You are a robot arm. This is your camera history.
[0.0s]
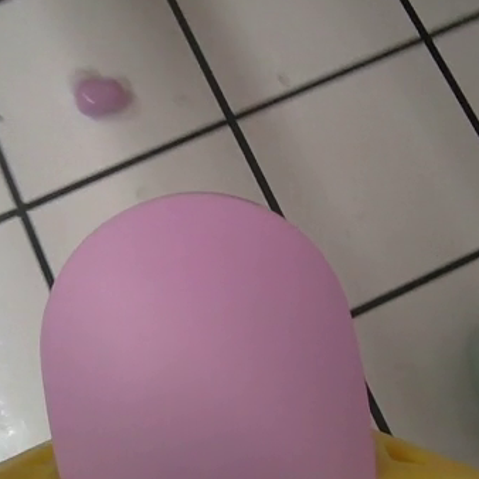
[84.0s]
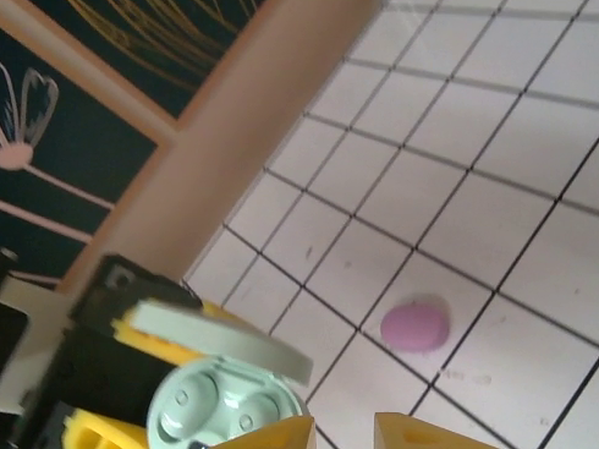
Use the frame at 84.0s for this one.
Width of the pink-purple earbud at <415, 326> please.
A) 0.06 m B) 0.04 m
A
